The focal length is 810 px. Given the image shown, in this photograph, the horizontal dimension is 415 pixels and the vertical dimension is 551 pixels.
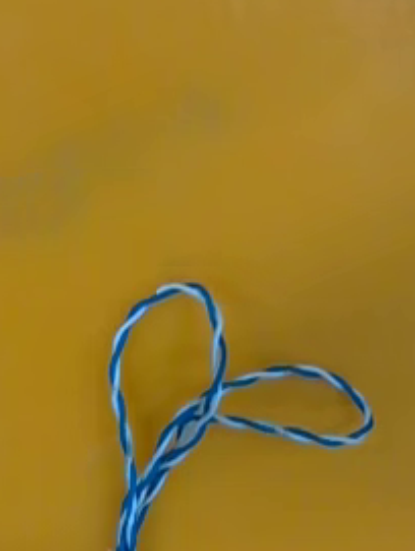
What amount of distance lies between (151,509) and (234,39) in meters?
0.100

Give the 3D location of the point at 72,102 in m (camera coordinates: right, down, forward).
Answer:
(-0.026, -0.033, 0.154)

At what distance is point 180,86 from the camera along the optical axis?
0.511ft

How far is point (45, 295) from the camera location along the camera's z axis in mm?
162

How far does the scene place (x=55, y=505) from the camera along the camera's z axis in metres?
0.172

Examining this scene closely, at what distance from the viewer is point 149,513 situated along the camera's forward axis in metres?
0.176

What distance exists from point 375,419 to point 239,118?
7.1cm

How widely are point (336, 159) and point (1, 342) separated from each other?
0.077 m

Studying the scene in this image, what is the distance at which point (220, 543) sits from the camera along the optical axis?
18.0 cm

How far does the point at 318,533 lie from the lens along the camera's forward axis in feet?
0.597

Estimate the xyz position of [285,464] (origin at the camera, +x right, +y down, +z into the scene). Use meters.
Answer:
(0.017, 0.041, 0.177)

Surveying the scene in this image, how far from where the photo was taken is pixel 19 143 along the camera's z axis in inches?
6.07

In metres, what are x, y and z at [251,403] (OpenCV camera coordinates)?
(0.009, 0.027, 0.173)

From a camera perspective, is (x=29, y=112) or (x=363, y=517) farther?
(x=363, y=517)

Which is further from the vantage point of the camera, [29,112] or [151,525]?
[151,525]

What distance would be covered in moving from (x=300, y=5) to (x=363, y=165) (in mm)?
33

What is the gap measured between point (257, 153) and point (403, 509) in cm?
8.6

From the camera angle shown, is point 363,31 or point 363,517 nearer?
point 363,31

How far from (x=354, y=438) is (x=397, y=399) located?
1.2 centimetres

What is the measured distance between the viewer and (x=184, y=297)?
0.165 meters

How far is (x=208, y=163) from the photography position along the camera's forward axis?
160 millimetres
